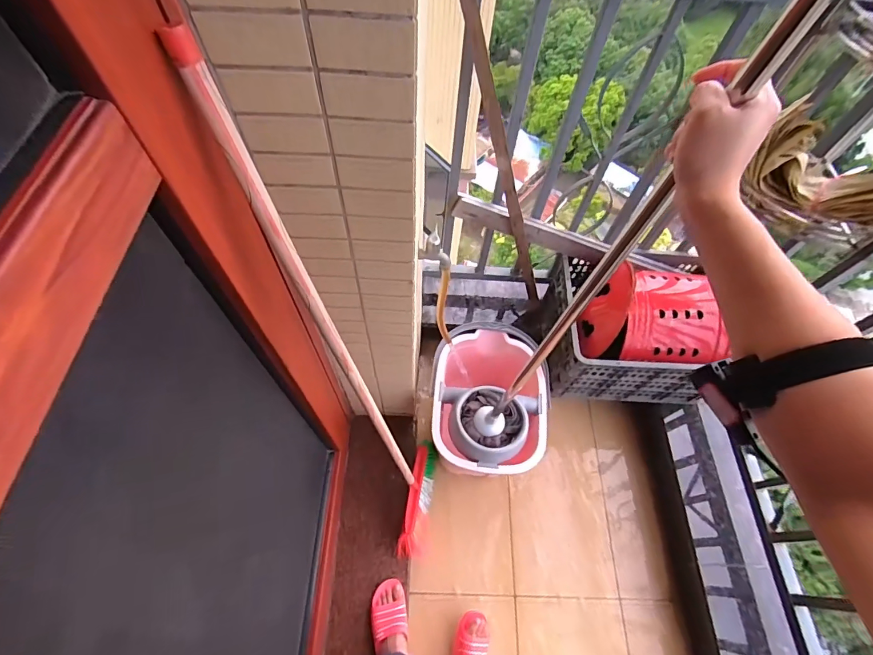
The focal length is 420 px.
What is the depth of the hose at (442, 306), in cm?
101.2
